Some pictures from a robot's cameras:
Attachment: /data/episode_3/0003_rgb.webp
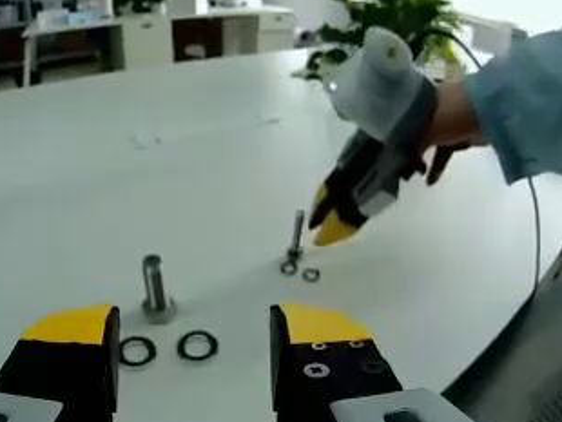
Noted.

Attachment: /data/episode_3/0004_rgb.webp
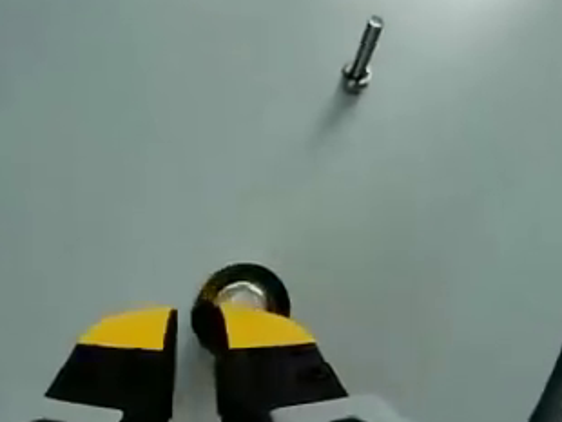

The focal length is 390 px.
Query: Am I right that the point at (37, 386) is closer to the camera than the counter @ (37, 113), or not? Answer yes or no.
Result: yes
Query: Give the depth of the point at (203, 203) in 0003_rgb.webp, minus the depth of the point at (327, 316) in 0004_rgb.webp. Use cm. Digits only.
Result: 29.8
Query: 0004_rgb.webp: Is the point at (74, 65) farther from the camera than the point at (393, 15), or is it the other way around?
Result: point at (393, 15)
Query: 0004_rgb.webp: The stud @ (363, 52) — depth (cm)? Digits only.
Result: 20.3
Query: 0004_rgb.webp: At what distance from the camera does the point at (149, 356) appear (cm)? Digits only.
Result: 8.1
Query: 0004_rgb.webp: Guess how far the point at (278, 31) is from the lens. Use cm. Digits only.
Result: 24.9
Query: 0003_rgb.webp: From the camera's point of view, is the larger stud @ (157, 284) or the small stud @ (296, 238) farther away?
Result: small stud
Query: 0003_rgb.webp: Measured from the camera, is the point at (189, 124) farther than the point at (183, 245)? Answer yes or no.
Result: yes
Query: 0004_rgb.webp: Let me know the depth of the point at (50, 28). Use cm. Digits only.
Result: 23.4
